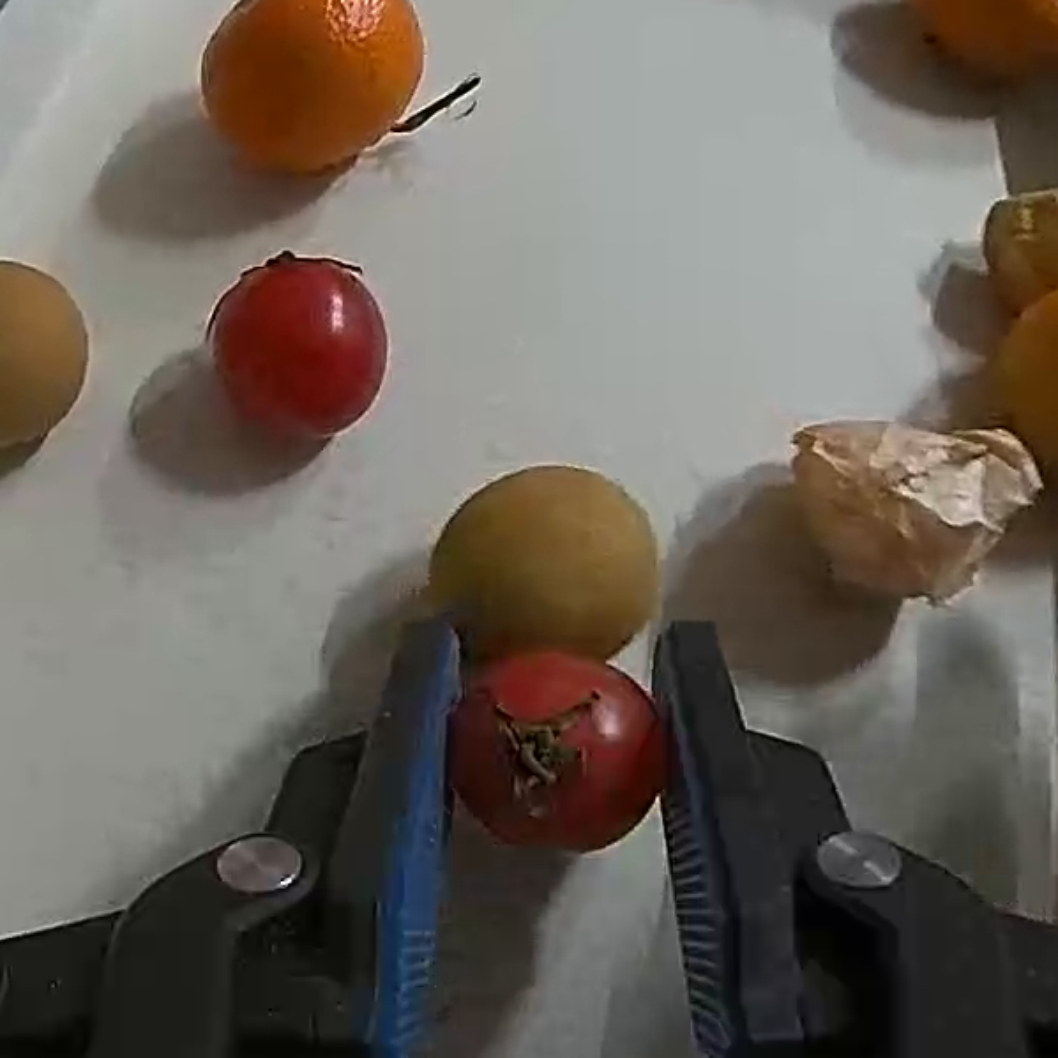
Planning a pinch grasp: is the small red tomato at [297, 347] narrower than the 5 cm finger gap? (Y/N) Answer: Y
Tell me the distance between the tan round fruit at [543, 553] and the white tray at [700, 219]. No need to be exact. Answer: 8 cm
